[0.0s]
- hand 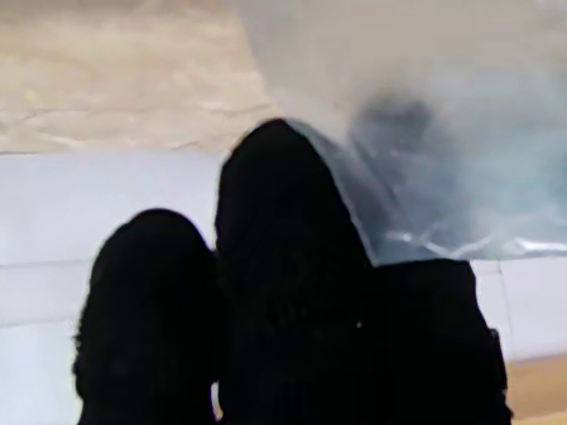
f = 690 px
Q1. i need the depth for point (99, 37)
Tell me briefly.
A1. Point (99, 37) is at a depth of 22.1 cm.

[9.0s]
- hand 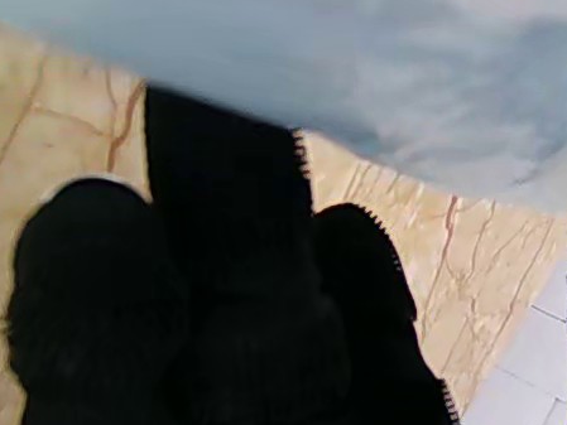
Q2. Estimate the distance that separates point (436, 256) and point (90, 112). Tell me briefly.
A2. The 3D distance between point (436, 256) and point (90, 112) comes to 19.3 cm.

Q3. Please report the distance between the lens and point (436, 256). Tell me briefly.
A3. In camera coordinates, point (436, 256) has a depth of 32.3 cm.

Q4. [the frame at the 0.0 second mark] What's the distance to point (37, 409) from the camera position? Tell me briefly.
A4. The distance between the lens and point (37, 409) is 33.5 cm.

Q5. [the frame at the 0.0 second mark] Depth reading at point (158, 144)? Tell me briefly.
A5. The depth of point (158, 144) is 32.6 cm.

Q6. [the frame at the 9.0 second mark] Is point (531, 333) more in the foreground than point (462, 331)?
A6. No.

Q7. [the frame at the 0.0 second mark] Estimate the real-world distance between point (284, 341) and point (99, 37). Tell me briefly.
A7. The straight-line distance between point (284, 341) and point (99, 37) is 15.7 cm.

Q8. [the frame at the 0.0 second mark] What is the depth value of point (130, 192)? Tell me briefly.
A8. The scene depth at point (130, 192) is 34.8 cm.

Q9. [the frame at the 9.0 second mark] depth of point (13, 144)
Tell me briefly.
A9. The scene depth at point (13, 144) is 16.7 cm.

